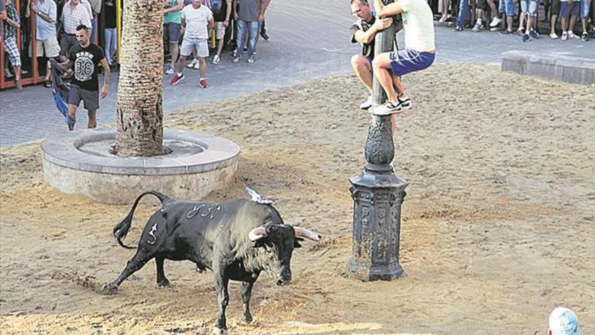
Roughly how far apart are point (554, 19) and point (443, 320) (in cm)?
1906

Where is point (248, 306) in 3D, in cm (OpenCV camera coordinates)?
(-39, 110, 837)

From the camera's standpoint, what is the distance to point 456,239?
35.5 feet

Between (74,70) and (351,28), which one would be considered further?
(74,70)

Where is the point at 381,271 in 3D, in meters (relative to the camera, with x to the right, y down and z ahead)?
(0.76, 0.93, 9.50)

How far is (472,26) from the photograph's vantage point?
28.4 m

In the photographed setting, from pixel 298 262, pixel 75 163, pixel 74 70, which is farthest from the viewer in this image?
pixel 74 70

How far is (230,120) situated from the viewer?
16766mm

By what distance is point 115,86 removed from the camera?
19.6m

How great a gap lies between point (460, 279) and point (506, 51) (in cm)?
1539

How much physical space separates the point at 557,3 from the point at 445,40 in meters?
2.85

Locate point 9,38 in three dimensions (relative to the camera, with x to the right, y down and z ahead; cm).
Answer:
(-498, -224, 1830)

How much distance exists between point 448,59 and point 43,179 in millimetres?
12037

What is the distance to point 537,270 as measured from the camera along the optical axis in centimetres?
980

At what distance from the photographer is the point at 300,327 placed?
27.1 feet

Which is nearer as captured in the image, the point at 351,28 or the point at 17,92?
the point at 351,28

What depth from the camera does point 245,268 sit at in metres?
8.00

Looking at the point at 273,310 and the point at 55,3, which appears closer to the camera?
the point at 273,310

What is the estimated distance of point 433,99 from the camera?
1848cm

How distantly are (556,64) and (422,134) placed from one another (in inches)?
211

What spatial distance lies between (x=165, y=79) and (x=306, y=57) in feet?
13.9

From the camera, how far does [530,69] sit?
2052 centimetres

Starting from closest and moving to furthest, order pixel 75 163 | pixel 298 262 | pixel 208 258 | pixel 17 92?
pixel 208 258
pixel 298 262
pixel 75 163
pixel 17 92
